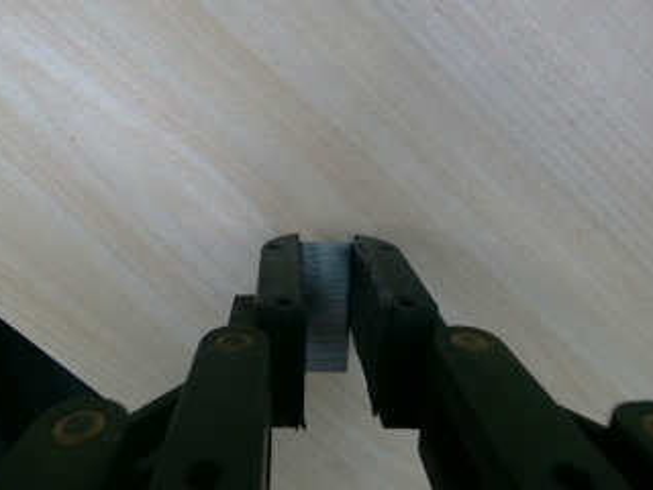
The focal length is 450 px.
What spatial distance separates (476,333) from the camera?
7.6 cm

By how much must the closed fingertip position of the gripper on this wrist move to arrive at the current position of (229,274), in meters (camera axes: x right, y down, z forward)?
(-0.026, 0.002, 0.012)

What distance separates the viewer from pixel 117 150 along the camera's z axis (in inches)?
4.54

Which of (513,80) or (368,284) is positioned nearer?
(368,284)

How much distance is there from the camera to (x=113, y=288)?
126mm

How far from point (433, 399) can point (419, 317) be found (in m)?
0.01

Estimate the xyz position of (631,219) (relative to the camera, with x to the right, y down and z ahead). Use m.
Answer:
(0.080, -0.007, 0.124)

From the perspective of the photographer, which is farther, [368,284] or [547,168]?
[547,168]

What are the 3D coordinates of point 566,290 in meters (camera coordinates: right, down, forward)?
(0.066, 0.013, 0.129)

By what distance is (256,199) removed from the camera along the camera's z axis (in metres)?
0.12

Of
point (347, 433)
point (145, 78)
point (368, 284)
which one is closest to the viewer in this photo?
point (368, 284)

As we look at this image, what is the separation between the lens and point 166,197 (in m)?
0.12

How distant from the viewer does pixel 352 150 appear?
4.60 inches

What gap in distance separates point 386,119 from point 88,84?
3.08 inches

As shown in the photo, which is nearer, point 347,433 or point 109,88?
point 109,88

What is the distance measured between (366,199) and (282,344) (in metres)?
0.06

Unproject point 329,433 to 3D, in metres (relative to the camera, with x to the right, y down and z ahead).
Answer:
(0.001, 0.059, 0.139)

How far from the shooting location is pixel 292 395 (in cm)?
7.7

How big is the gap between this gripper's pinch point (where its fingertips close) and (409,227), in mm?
28

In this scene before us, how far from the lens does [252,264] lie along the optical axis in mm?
124

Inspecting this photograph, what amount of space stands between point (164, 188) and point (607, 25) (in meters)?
0.12

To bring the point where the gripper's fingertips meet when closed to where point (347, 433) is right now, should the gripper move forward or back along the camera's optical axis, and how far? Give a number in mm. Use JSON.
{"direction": "forward", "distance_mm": 27}

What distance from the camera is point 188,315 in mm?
128

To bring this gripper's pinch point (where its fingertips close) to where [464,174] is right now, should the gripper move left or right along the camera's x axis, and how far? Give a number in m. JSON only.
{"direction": "right", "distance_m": 0.037}

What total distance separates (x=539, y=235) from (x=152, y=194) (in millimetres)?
106

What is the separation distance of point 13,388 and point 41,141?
0.09 metres

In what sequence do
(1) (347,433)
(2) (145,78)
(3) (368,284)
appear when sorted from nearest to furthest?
(3) (368,284)
(2) (145,78)
(1) (347,433)
